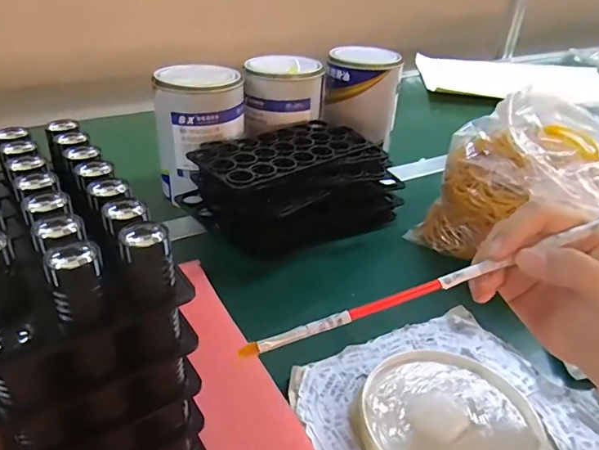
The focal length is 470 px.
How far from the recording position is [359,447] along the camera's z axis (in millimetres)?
322

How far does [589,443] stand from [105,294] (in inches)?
13.24

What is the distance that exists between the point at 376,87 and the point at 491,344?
38.7 centimetres

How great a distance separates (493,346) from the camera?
0.410 m

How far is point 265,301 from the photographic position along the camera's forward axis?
1.600ft

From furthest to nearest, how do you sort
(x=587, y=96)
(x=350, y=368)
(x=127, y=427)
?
(x=587, y=96) > (x=350, y=368) > (x=127, y=427)

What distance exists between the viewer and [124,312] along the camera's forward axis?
219 millimetres

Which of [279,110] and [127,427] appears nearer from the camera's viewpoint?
[127,427]

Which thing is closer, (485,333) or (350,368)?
(350,368)

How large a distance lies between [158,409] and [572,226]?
255 mm

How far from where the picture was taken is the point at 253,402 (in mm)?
337

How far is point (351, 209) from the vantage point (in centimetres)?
54.4

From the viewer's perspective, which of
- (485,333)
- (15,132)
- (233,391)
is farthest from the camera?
(485,333)

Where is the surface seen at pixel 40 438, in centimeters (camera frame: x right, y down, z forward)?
(-12.5, 10.3, 22.1)

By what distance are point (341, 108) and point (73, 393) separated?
1.864 feet

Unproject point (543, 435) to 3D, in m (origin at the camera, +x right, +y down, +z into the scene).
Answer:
(0.168, 0.145, 0.335)

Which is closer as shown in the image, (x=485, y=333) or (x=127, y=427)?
(x=127, y=427)

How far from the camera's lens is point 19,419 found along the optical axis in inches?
8.29

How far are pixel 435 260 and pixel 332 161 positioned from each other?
15.6cm

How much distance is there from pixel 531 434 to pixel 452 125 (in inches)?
30.18

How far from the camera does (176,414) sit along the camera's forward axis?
0.270 metres

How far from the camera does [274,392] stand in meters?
0.346

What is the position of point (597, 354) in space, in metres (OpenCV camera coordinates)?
(0.178, 0.077, 0.293)
